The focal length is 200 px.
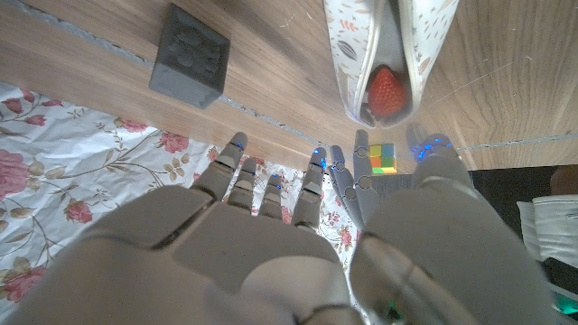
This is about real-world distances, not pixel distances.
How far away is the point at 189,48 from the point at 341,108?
210 mm

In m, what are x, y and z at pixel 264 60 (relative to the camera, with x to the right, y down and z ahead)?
(-0.031, -0.111, 0.221)

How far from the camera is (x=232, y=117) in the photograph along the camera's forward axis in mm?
374

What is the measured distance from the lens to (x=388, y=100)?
20.9 centimetres

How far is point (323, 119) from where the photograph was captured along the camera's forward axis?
347 millimetres

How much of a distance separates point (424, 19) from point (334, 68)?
3.36 inches

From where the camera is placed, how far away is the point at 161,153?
468mm

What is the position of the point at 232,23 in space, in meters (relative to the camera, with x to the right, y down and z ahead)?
(-0.053, -0.121, 0.180)

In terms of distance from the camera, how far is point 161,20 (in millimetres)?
184

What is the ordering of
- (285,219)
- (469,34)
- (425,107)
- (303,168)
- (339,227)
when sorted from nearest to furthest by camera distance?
(469,34)
(425,107)
(285,219)
(303,168)
(339,227)

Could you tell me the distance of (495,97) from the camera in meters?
0.245

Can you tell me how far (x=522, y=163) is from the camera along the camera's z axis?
46.8 centimetres

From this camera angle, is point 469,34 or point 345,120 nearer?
point 469,34

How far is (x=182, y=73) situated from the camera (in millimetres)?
170

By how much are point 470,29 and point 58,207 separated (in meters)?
0.623

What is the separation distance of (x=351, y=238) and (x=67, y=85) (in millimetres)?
941

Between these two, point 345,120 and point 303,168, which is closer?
point 345,120

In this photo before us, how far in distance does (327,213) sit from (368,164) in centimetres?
67.9

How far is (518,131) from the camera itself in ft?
1.056

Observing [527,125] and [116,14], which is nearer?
[116,14]

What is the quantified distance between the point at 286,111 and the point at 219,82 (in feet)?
0.496

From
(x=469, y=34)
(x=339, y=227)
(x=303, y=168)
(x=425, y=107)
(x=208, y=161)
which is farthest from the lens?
(x=339, y=227)

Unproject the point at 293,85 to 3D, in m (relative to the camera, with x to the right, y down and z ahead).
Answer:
(0.001, -0.101, 0.261)
